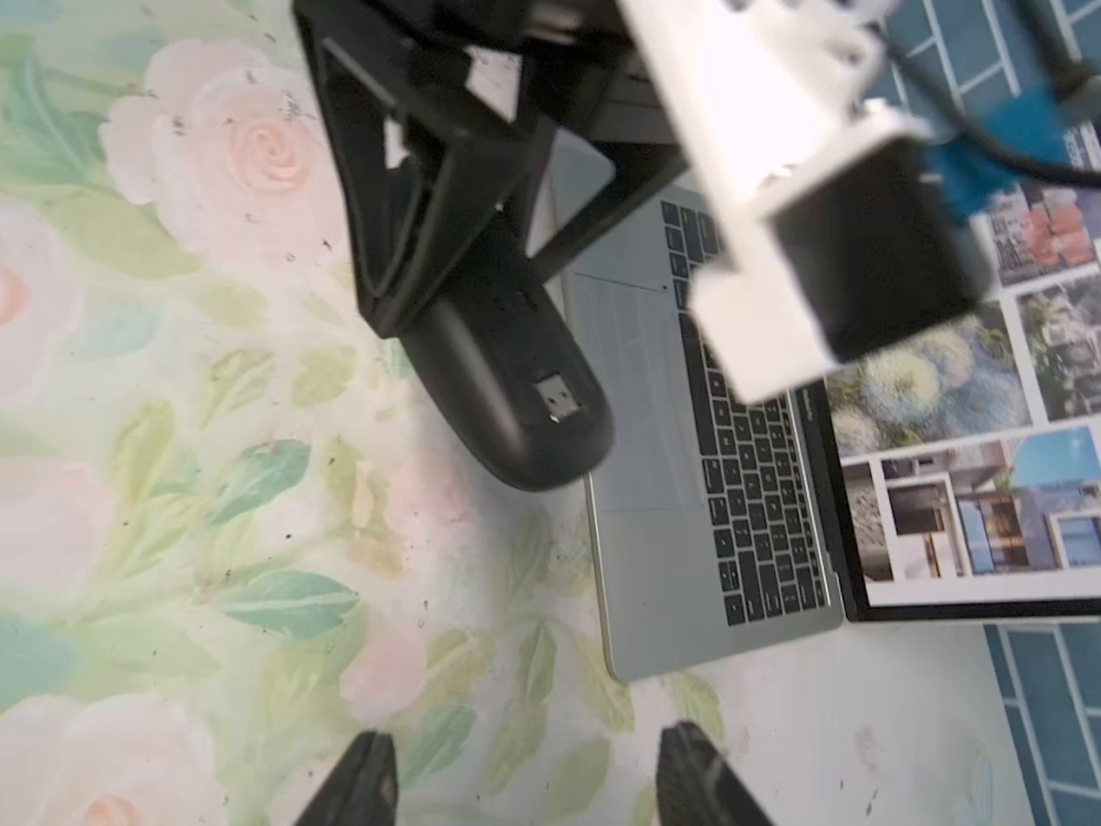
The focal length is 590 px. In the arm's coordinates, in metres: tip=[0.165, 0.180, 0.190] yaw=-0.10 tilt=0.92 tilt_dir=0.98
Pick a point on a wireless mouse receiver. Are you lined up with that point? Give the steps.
Wireless mouse receiver: at (560, 398)
Where the gripper would land if it went straight down: (283, 669)
Gap right in the picture ~ 0.050 m
Gap up in the picture ~ 0.082 m
Picture right, in the arm's axes = (cos(yaw), sin(yaw)) = (cos(-0.10), sin(-0.10)) = (0.995, -0.100)
Picture up, in the arm's axes = (-sin(yaw), cos(yaw)) = (0.100, 0.995)
Move = gap right * picture right + gap up * picture up = 0.050 * (0.995, -0.100) + 0.082 * (0.100, 0.995) = (0.058, 0.077) m
New position = tip + move = (0.165, 0.180) + (0.058, 0.077) = (0.223, 0.257) m
Length of the move = sqrt(0.058**2 + 0.077**2) = 0.096 m
Lined up (within 0.02 m)? 0.096 >= 0.02, so no
